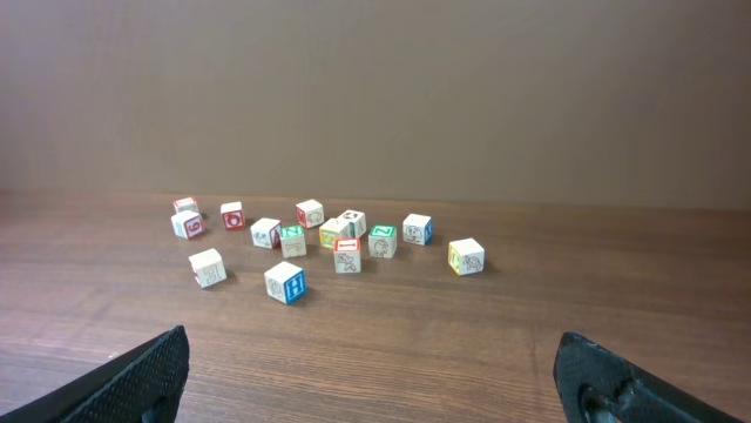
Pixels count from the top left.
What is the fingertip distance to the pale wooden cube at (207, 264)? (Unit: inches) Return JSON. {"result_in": 15.4}
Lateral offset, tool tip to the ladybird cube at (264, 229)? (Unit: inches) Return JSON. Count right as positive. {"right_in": -5.7}
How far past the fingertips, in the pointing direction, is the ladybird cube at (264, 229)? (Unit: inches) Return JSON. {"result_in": 14.9}
